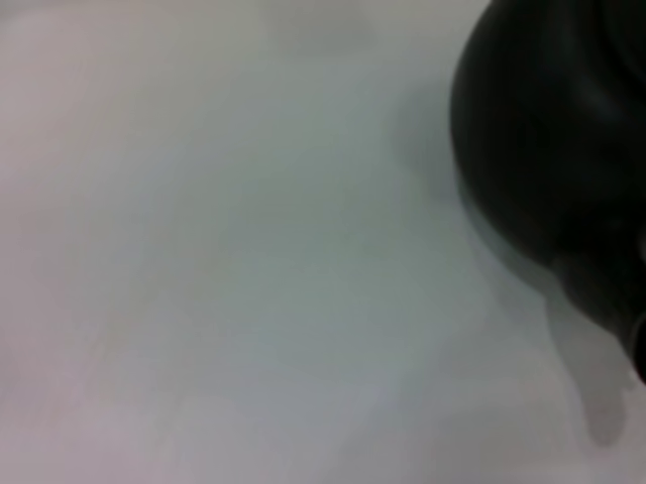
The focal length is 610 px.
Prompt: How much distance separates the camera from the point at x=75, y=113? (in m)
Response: about 0.258 m

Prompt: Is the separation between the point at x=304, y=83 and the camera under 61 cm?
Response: yes

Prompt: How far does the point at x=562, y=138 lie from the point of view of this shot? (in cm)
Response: about 17.5 cm

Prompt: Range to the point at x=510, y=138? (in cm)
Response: about 18.7 cm

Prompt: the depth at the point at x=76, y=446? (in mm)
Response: about 211 mm

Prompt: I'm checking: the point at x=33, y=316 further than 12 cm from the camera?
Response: yes

